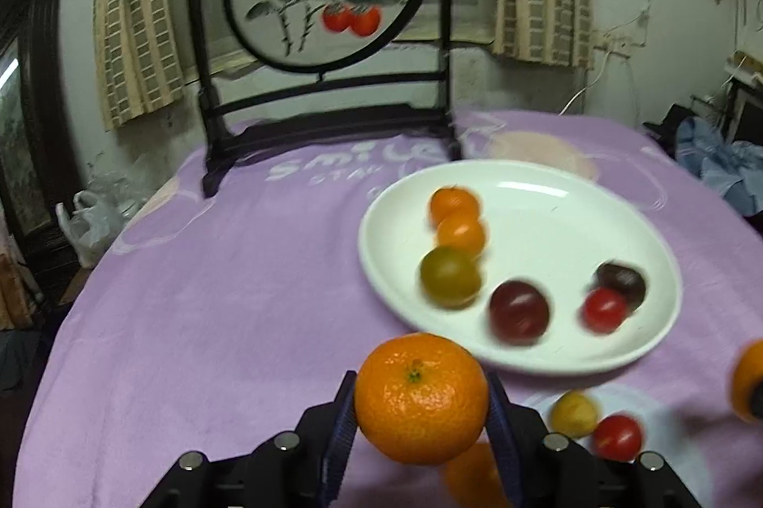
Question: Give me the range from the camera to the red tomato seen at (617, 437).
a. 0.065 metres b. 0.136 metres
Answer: b

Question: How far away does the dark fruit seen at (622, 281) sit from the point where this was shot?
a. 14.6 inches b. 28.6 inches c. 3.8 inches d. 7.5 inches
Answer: d

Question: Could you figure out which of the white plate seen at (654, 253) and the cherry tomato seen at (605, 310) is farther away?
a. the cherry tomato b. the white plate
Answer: b

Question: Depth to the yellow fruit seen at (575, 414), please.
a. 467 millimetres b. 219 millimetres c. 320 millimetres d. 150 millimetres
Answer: d

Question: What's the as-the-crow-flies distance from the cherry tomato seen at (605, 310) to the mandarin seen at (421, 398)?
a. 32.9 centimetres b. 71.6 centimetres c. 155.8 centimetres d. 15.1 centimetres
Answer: d

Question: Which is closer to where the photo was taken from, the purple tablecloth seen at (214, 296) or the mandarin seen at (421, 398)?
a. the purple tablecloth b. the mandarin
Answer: b

